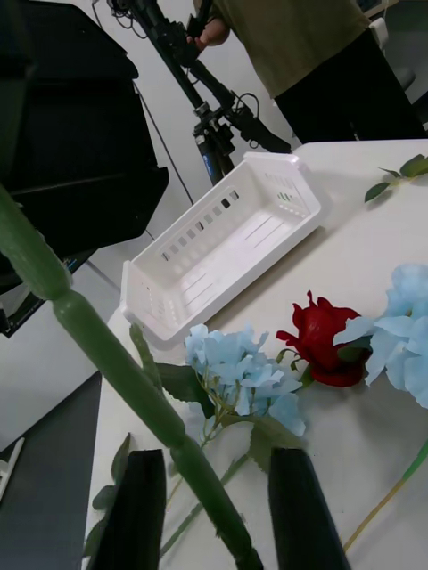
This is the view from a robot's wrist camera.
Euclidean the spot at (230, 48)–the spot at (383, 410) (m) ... 2.218
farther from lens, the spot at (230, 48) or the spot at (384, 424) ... spot at (230, 48)
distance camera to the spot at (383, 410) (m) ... 0.295
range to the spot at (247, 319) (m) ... 0.525
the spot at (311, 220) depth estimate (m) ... 0.530
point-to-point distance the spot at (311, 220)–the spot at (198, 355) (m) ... 0.279
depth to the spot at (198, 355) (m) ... 0.396
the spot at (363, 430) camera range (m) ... 0.294
